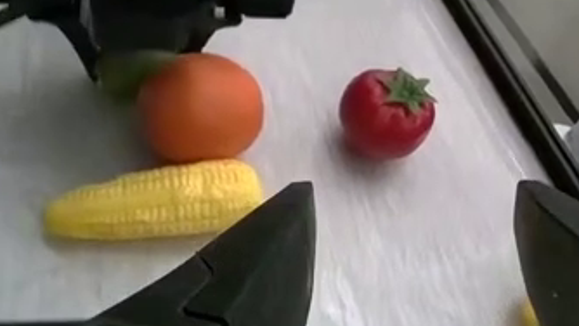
<question>For the log: distance between the point at (562,276) and the point at (156,191)? [millimeters]</question>
<answer>272 mm</answer>
<question>For the log: distance between the point at (510,28) and the point at (286,155)? [millimeters]</question>
<answer>2077 mm</answer>
<question>For the log: distance between the point at (63,54) and the point at (435,37)? [millimeters]</question>
<answer>347 mm</answer>
<question>Please tell me the depth of the point at (73,89) as seen from the camera. [millimeters]</question>
<answer>405 mm</answer>
